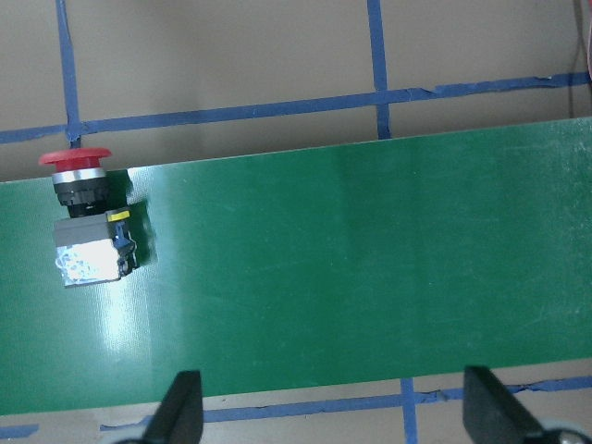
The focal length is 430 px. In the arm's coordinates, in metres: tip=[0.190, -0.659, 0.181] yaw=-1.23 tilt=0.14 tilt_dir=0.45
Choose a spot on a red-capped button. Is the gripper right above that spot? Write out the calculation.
Red-capped button: pixel (79, 157)
Where the gripper would land: (320, 317)
Gap right in the picture: about -0.143 m
Gap up in the picture: about 0.103 m
Picture right, in the arm's axes = (cos(yaw), sin(yaw)) = (cos(-1.23), sin(-1.23)) = (0.334, -0.942)
Picture up, in the arm's axes = (-sin(yaw), cos(yaw)) = (0.942, 0.334)
Move = gap right * picture right + gap up * picture up = -0.143 * (0.334, -0.942) + 0.103 * (0.942, 0.334) = (0.049, 0.169) m
Goal = tip + move = (0.190, -0.659) + (0.049, 0.169) = (0.239, -0.490) m
Distance to move = sqrt(0.049^2 + 0.169^2) = 0.176 m
Lined up (within 0.02 m)? 0.176 >= 0.02, so no
